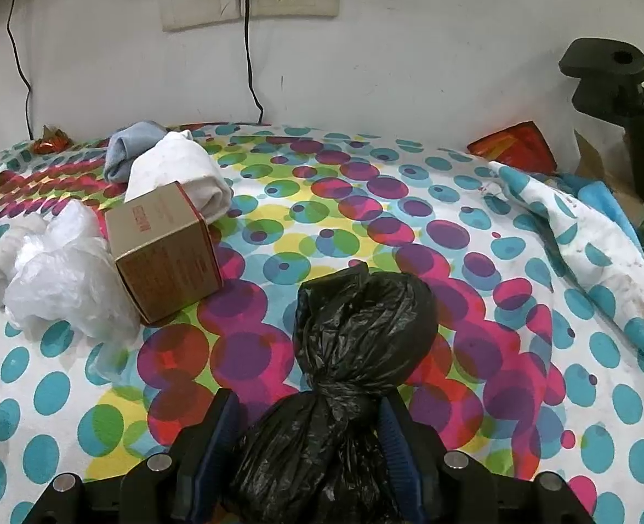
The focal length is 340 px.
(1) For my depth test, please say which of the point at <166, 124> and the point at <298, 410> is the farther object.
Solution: point at <166, 124>
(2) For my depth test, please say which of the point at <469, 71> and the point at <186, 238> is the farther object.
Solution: point at <469, 71>
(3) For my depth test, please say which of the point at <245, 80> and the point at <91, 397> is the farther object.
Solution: point at <245, 80>
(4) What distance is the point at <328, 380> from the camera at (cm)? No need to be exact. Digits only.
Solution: 11
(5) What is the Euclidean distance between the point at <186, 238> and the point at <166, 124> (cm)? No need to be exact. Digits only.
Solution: 28
